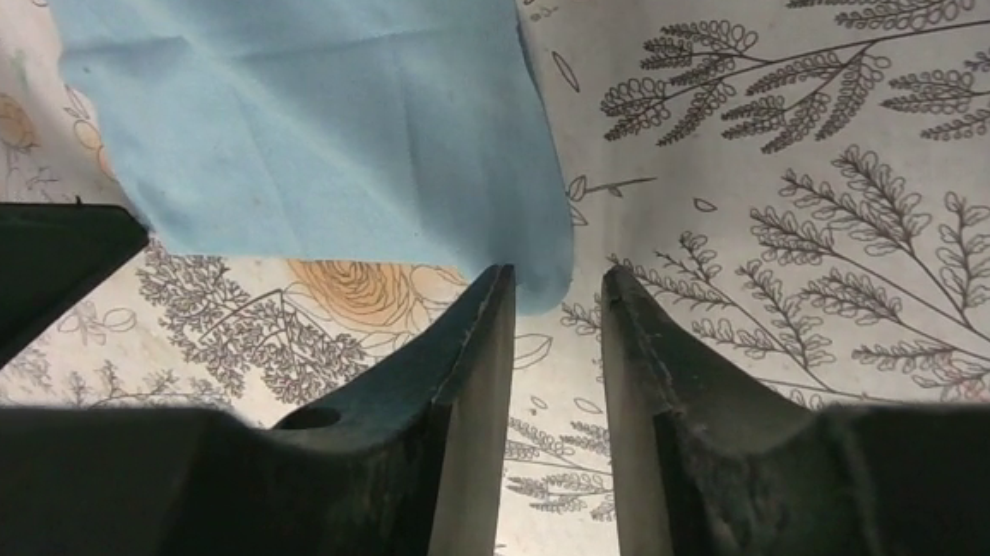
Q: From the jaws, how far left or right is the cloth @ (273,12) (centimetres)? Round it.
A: left by 6 cm
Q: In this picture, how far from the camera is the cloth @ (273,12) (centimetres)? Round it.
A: 16 cm
